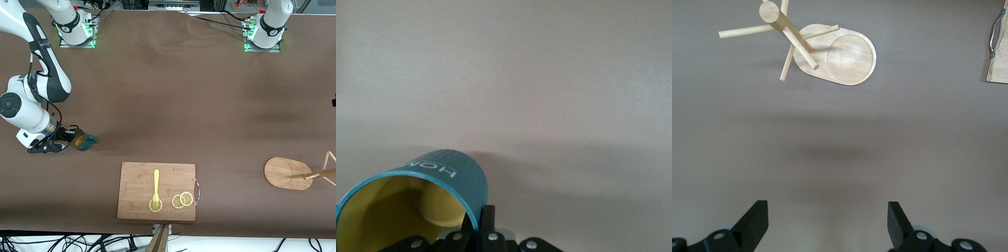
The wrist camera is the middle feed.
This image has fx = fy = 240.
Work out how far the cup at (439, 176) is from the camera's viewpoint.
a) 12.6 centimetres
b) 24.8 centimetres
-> a)
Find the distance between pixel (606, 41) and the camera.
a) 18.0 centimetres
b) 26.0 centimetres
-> b)
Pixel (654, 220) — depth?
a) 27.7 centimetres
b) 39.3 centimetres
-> a)
